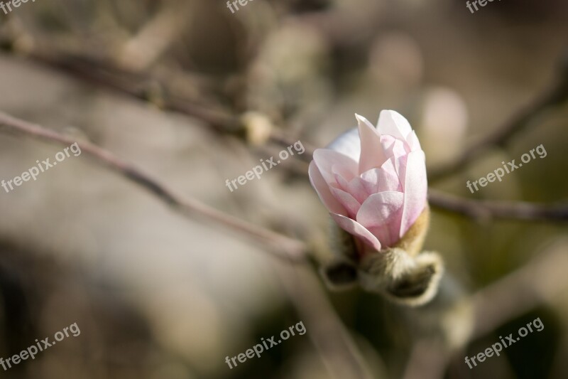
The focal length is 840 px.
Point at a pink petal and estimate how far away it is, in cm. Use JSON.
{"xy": [414, 190], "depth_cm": 20.4}
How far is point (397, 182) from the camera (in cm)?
20.5
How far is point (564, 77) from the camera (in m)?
0.305
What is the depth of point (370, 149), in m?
0.210
